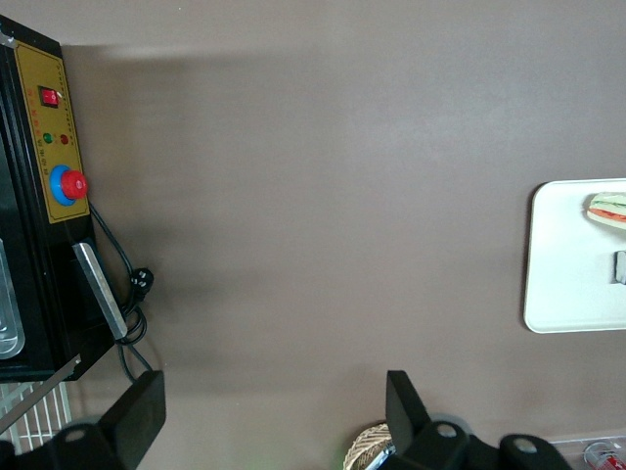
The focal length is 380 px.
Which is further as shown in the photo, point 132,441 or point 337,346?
point 337,346

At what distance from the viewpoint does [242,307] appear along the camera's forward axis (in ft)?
2.078

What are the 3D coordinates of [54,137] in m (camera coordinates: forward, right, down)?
(0.501, -0.347, -0.136)

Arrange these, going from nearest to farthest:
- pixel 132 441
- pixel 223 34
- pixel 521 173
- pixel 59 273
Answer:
1. pixel 132 441
2. pixel 59 273
3. pixel 223 34
4. pixel 521 173

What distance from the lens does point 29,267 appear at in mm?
460

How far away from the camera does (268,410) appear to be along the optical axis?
2.210 feet

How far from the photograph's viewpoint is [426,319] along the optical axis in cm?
64.6

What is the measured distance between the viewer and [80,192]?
523 millimetres

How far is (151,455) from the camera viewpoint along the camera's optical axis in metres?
0.683

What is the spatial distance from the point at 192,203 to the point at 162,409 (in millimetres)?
492

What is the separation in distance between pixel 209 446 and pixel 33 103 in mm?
604

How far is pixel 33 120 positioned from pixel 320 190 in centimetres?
38.3

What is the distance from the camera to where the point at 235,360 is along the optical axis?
652 mm

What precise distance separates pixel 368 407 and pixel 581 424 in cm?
39.7

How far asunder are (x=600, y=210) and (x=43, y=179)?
2.598 ft

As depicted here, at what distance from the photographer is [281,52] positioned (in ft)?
1.823

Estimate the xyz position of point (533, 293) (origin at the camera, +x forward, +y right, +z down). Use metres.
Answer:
(0.636, 0.367, 0.089)

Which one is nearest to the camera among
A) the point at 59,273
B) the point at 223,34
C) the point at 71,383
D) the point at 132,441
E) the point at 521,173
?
the point at 132,441

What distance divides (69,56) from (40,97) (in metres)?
0.113

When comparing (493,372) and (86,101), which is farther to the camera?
(493,372)

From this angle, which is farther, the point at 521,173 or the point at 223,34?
the point at 521,173

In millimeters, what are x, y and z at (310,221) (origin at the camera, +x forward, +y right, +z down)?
(606, -8, -29)

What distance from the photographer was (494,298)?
641 millimetres
